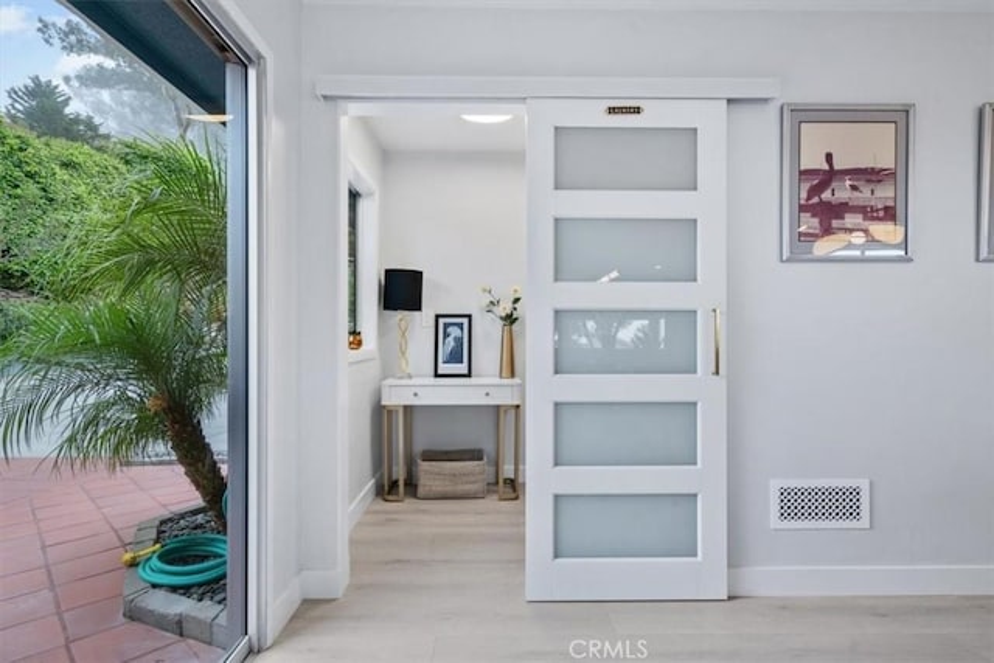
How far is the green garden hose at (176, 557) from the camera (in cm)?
190.1
